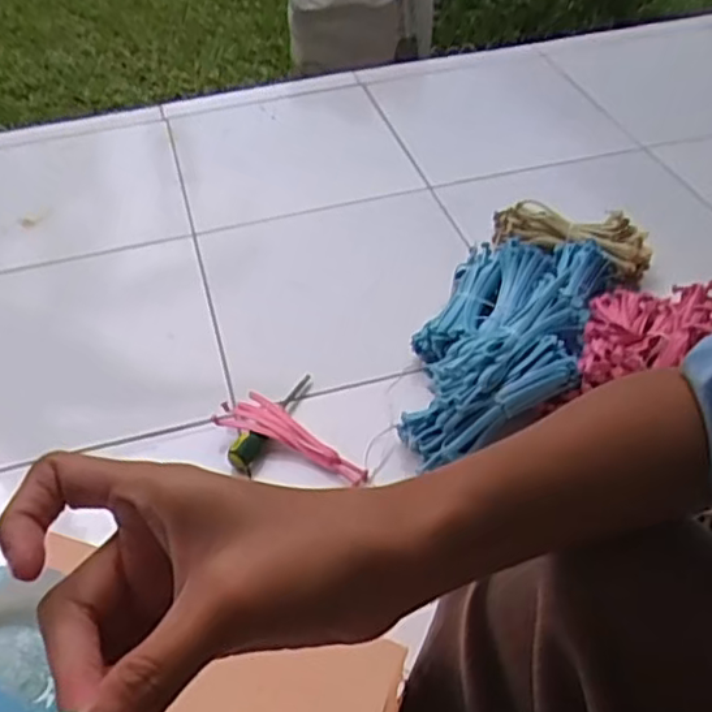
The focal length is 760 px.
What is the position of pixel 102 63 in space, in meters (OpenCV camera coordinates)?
(-0.692, -0.798, 2.072)

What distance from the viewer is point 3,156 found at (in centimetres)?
132.4

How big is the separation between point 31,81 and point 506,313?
5.337ft

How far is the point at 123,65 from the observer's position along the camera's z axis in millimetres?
2073

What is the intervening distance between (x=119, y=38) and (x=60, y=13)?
26.1 cm

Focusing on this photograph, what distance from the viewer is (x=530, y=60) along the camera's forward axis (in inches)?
59.39

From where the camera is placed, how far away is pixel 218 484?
8.83 inches

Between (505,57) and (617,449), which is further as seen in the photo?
(505,57)

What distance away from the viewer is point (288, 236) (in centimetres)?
129.1

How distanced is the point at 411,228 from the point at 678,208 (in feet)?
1.798

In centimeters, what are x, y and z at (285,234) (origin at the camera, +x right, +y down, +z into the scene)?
(-11.9, -20.4, 128.5)

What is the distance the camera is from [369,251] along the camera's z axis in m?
1.352

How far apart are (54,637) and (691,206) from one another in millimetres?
1488

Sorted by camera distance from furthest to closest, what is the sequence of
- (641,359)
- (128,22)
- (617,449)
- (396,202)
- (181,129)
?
(128,22) → (181,129) → (396,202) → (641,359) → (617,449)

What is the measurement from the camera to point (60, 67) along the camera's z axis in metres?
2.013

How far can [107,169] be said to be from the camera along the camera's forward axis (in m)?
1.347

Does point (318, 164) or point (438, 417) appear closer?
point (438, 417)

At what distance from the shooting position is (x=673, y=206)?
4.755 ft

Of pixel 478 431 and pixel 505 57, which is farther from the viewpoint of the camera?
pixel 505 57

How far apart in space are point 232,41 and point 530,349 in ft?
5.483

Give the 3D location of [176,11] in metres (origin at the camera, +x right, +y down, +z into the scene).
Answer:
(-0.529, -1.014, 2.244)

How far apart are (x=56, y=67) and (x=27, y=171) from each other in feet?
2.738

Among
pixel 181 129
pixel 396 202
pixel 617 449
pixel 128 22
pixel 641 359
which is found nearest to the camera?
pixel 617 449
